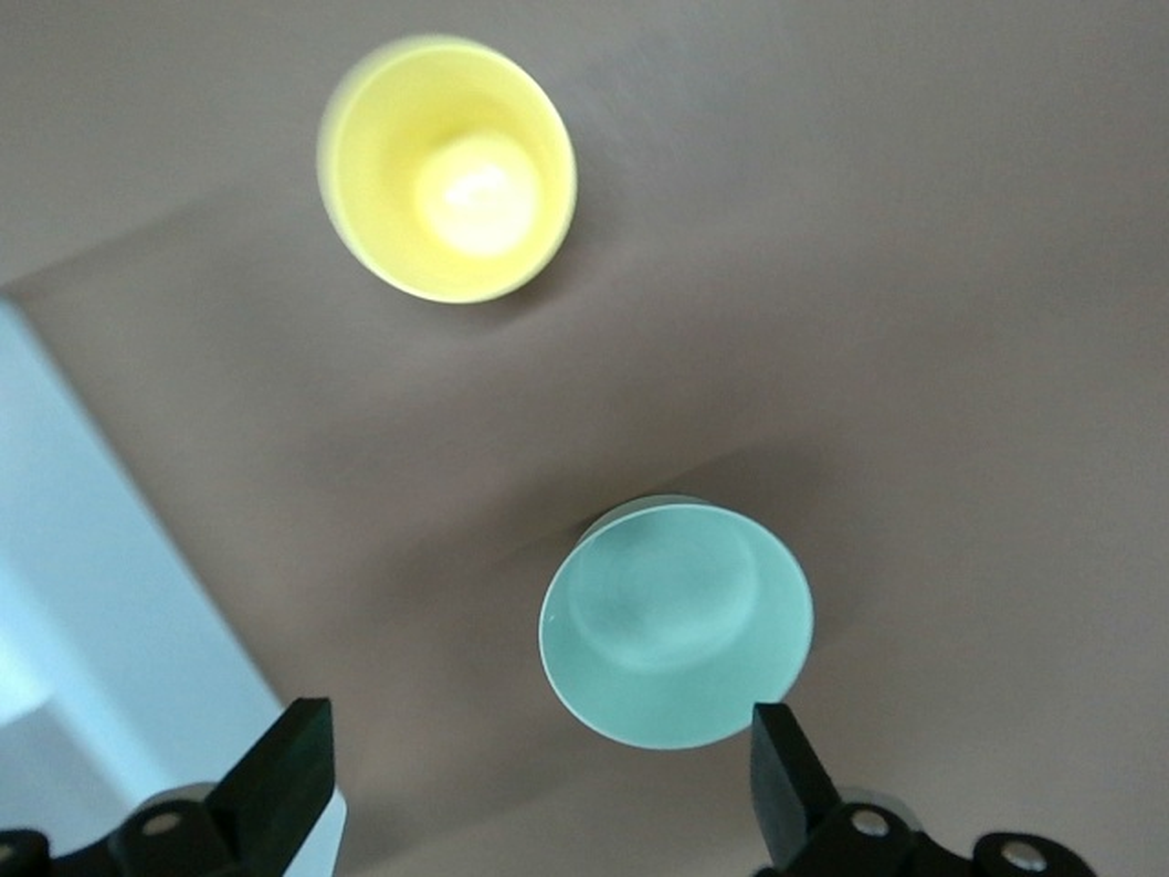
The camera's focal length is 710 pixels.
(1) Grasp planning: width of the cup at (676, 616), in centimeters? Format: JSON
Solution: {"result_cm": 11.5}
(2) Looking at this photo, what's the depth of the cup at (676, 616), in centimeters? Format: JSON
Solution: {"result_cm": 34.7}
